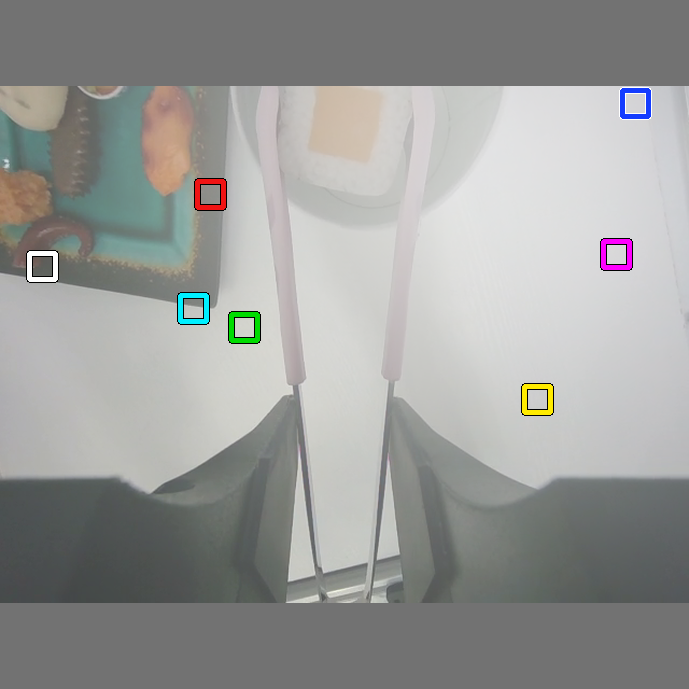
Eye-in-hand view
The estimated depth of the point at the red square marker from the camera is 303mm.
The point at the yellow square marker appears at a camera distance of 366mm.
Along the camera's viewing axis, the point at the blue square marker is 280mm out.
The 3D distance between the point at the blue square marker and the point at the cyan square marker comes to 358mm.
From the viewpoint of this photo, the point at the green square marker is 360mm away.
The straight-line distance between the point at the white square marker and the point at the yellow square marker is 425mm.
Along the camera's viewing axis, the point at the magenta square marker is 317mm out.
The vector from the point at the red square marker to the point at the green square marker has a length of 110mm.
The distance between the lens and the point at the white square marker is 332mm.
